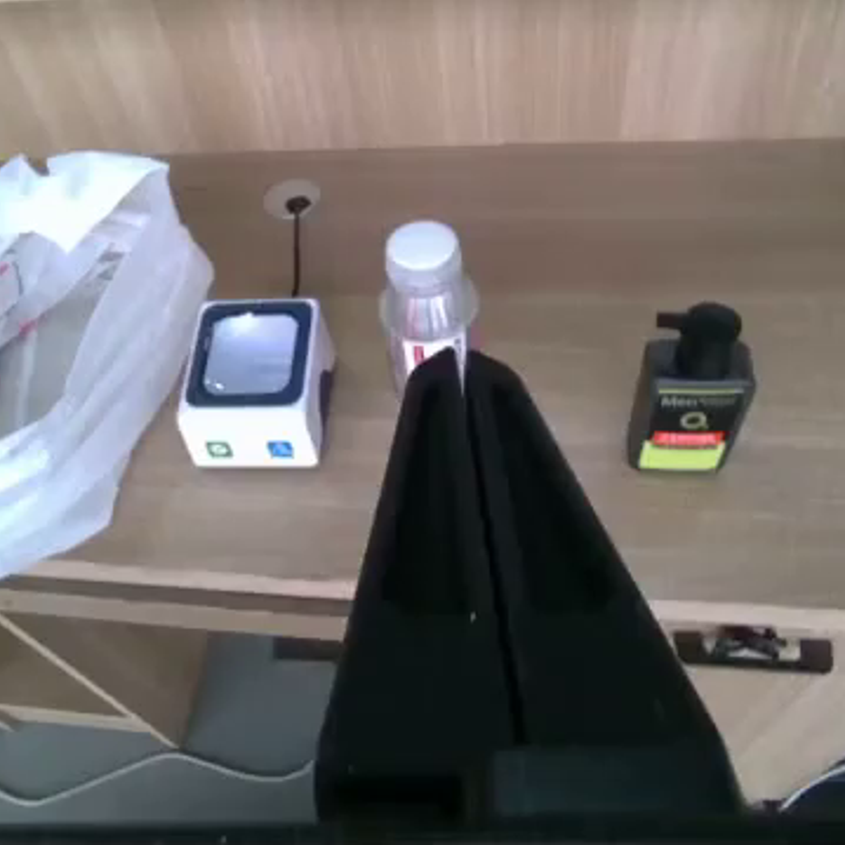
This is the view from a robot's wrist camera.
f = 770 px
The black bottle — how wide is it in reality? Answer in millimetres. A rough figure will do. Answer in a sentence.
My estimate is 65 mm.
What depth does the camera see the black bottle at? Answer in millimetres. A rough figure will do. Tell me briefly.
Around 462 mm.
